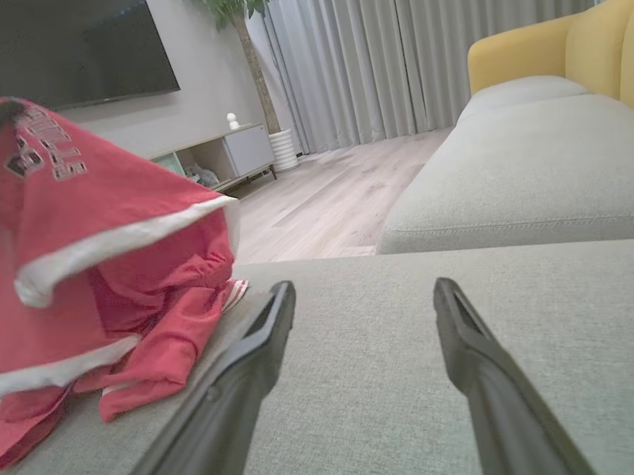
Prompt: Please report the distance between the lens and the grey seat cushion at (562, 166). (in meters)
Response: Approx. 0.528 meters

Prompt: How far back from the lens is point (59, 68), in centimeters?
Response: Approx. 201.9 centimeters

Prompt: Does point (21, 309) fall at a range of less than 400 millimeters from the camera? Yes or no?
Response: Yes

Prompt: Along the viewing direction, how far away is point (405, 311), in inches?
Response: Approx. 11.0 inches

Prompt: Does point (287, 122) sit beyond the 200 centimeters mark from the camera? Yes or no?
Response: Yes

